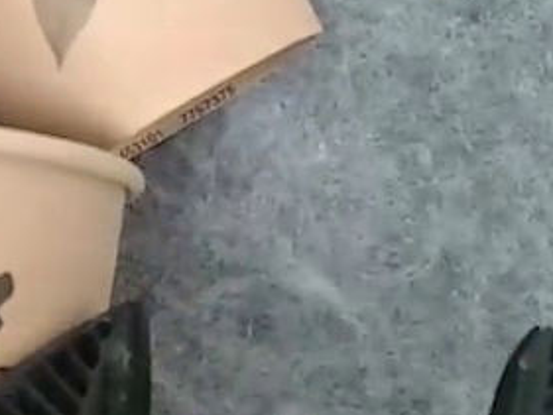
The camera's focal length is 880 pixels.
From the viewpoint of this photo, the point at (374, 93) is 19cm away.
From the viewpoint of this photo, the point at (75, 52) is 12cm away.
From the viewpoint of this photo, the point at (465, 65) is 19cm away.
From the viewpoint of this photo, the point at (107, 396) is 11cm away.
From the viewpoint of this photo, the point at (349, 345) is 17cm away.
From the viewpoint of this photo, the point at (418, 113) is 19cm away.
